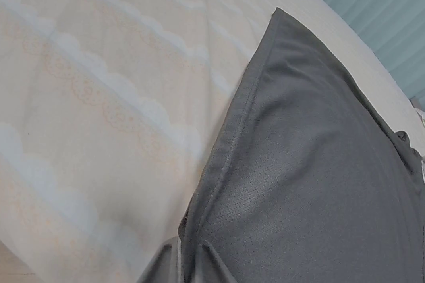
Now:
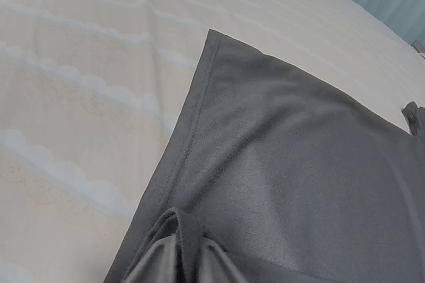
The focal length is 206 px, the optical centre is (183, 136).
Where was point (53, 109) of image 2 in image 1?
[113, 31]
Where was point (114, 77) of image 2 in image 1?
[170, 25]
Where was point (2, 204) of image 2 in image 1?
[41, 94]
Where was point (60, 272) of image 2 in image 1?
[90, 173]
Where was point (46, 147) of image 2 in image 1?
[101, 57]
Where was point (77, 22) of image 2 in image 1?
out of view
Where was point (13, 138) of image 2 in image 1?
[67, 41]
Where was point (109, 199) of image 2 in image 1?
[156, 116]
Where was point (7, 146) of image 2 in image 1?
[59, 46]
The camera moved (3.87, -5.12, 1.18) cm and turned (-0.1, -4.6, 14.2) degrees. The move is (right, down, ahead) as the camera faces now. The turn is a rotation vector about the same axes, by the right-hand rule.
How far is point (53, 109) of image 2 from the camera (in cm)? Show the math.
Match in image 1: (113, 31)
Lens distortion: too large to triangulate
Depth by eye ≈ 15.0 cm
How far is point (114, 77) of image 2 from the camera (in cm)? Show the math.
Match in image 1: (170, 25)
Lens distortion: too large to triangulate
Depth by eye ≈ 17.8 cm
